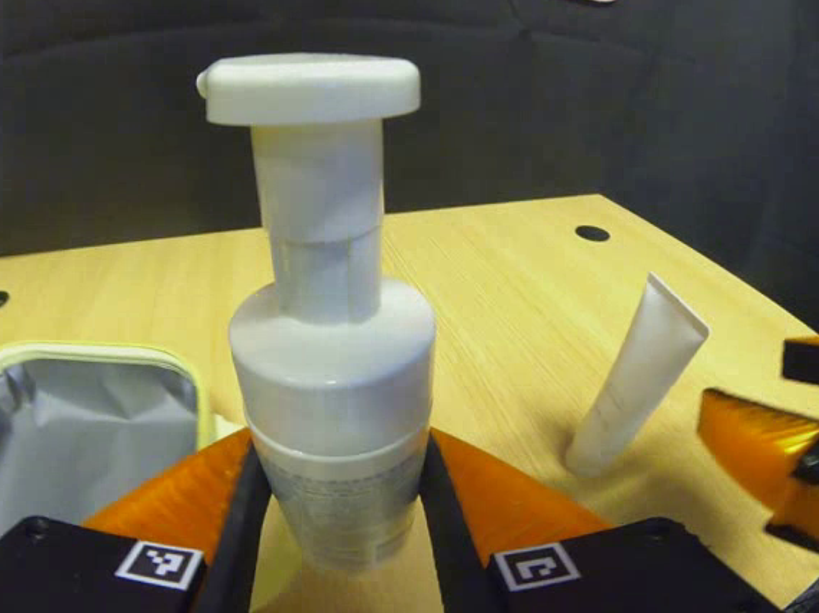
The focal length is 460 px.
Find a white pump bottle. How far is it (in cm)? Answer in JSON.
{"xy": [331, 332], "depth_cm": 9.0}
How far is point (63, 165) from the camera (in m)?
0.51
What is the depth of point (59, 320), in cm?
45.4
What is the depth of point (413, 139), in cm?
60.5
